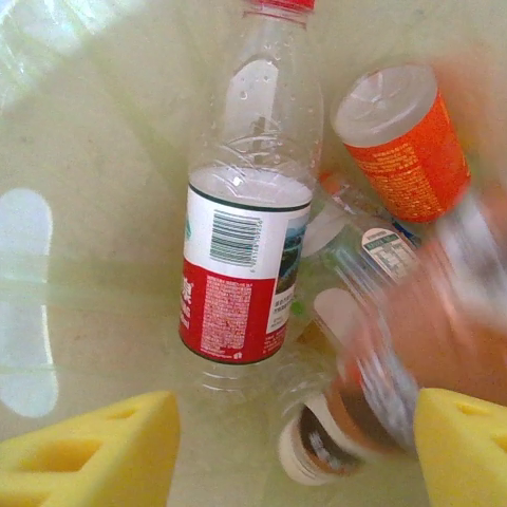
> If the arm reached for the image centre instead of the orange-label bottle at [399, 143], which way would it be off from the orange-label bottle at [399, 143], left or right?
Left.
> Is it false that the orange-label bottle at [399, 143] sits left of the photo's centre?
Yes.
> When handing tools across in bottom-to-top image order, which of the red-label bottle at [241, 275] or the orange-label bottle at [399, 143] passes over first?
The red-label bottle.
> To move the bin at [61, 158] farther from the frame's centre, would a right or left pan of the camera help?
Right.
